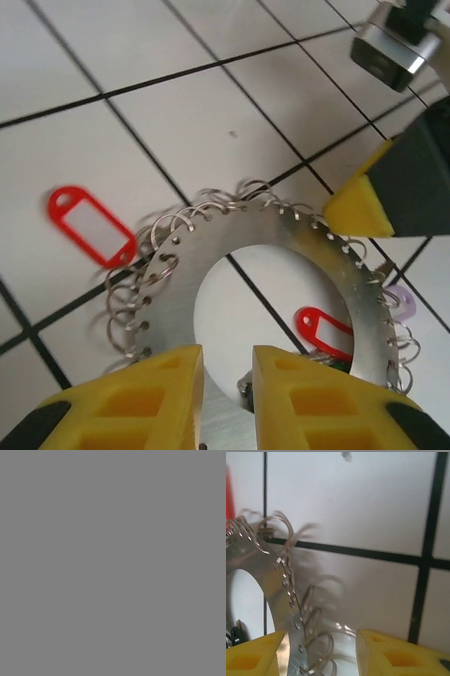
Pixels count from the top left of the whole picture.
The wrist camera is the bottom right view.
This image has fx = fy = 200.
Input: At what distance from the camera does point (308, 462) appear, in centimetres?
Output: 10.2 cm
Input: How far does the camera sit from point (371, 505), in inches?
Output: 3.4 in
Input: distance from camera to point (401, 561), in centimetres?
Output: 8.1 cm
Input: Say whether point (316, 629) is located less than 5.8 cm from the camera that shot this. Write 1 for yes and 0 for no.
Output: 0
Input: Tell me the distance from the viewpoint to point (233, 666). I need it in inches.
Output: 2.5 in
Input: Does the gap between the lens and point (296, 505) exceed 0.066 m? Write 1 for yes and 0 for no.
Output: 1
